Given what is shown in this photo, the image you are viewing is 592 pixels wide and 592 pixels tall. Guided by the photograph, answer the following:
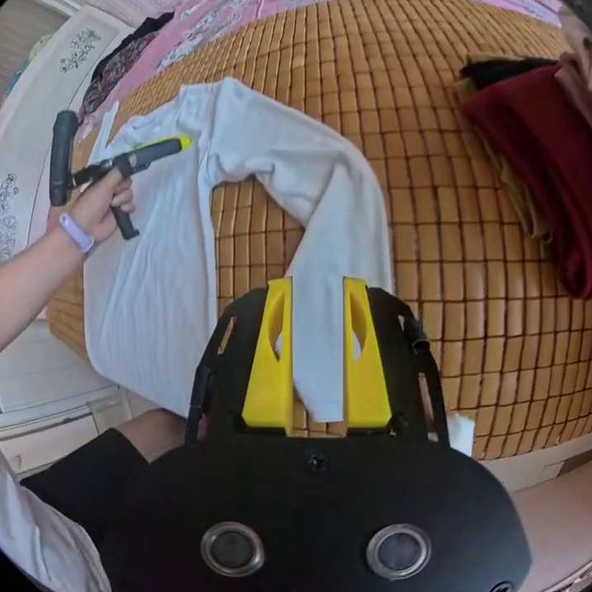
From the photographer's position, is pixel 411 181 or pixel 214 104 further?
pixel 214 104

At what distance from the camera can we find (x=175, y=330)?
0.979ft

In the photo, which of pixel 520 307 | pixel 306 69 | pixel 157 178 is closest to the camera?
pixel 520 307

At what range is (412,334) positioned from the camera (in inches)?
3.06

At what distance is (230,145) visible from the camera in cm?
26.4

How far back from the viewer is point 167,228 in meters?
0.306

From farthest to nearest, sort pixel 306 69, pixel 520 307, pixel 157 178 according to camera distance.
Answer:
pixel 157 178 → pixel 306 69 → pixel 520 307

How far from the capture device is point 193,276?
285mm

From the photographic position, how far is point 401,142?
195 millimetres

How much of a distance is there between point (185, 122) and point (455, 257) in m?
0.445

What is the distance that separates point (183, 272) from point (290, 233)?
0.159 meters

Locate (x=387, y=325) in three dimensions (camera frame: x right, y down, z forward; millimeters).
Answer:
(35, 12, 83)

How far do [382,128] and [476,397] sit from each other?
29.9 cm

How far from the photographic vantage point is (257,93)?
9.51 inches

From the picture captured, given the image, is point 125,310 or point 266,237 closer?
point 266,237

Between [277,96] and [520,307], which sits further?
[277,96]

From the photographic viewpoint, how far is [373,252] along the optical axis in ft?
0.673

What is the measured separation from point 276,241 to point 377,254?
0.349 ft

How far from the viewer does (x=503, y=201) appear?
0.158 meters

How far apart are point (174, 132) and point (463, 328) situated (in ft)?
1.649

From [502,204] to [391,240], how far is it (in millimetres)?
124

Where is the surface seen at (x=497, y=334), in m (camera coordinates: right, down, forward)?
(0.188, 0.040, 0.167)

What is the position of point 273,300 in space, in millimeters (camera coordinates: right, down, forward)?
(-10, 2, 99)
